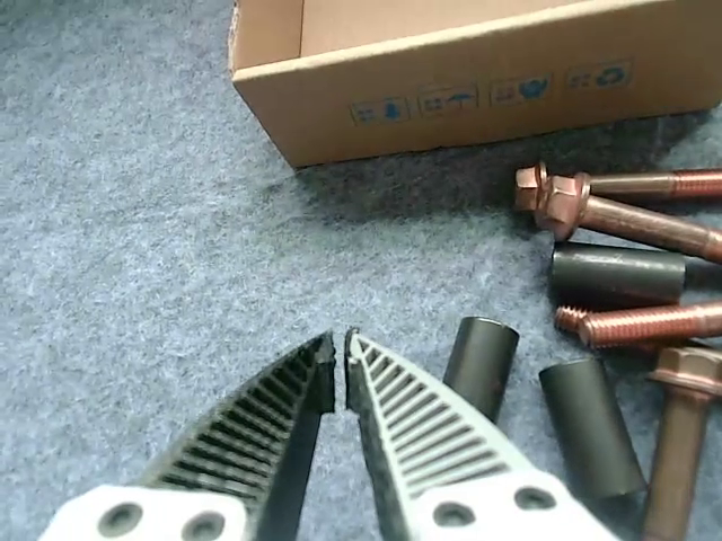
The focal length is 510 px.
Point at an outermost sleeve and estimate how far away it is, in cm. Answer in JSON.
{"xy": [482, 362], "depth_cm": 14.2}
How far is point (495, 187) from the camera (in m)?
0.178
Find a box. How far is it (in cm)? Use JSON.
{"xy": [451, 78], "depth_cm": 15.3}
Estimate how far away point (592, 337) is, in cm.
13.5
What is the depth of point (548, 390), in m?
0.139
